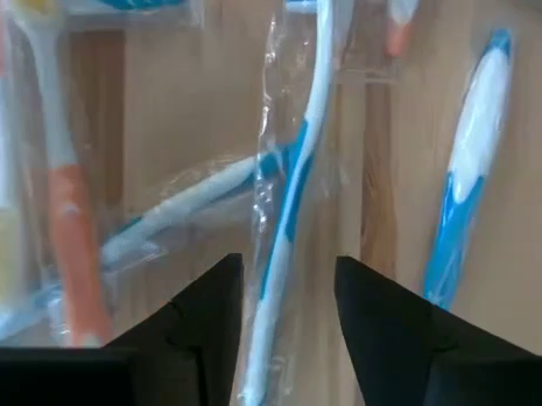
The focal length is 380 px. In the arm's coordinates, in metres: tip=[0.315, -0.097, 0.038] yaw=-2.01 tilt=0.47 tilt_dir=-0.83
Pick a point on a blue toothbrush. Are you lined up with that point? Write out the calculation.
Blue toothbrush: pixel (290, 200)
Going straight down, the gripper lands at: (271, 272)
Offset right in the image ≈ 0.006 m
Offset up in the image ≈ 0.025 m
Image right, in the arm's axes = (cos(yaw), sin(yaw)) = (cos(-2.01), sin(-2.01)) = (-0.425, -0.905)
Image up, in the arm's axes = (-sin(yaw), cos(yaw)) = (0.905, -0.425)
Move = offset right × image right + offset up × image up = 0.006 × (-0.425, -0.905) + 0.025 × (0.905, -0.425) = (0.020, -0.016) m
Goal = tip + move = (0.315, -0.097) + (0.020, -0.016) = (0.335, -0.113) m
Distance to move = √(0.020² + (-0.016)²) = 0.026 m
Lined up (within 0.02 m)? 0.026 ≥ 0.02, so no
